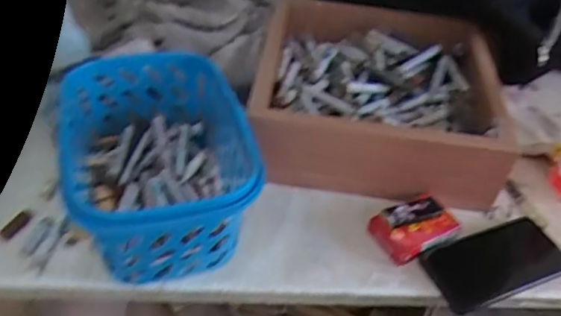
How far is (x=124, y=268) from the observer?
507 millimetres

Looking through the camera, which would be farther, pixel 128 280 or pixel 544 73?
pixel 544 73

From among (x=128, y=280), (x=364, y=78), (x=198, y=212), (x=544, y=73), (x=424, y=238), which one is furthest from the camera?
(x=544, y=73)

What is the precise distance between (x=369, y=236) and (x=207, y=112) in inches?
9.00

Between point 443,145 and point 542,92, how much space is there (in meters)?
0.364

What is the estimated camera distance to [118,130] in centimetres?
60.6

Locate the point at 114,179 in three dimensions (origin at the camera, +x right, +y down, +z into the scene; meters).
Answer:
(-0.175, 0.022, 0.553)

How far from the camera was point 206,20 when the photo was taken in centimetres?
72.4

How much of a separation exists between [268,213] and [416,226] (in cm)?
16.1

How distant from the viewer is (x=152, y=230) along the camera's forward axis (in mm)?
430

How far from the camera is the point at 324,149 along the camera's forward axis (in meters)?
0.575

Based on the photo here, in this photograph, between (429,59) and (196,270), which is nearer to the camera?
(196,270)

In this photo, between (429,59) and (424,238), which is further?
(429,59)

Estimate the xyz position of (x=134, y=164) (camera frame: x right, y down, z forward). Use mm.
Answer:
(-158, 7, 567)

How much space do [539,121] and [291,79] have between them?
363 mm

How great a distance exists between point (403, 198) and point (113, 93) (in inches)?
14.04

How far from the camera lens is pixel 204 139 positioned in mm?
618

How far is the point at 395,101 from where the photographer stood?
66.5 cm

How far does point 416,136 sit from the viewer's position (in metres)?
0.561

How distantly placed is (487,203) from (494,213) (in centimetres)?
2.6

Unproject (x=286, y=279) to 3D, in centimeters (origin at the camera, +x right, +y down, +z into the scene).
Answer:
(0.6, 12.2, 52.3)

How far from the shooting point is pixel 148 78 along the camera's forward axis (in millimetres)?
599

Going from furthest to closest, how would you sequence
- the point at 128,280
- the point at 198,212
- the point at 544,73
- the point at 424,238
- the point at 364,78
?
the point at 544,73, the point at 364,78, the point at 424,238, the point at 128,280, the point at 198,212
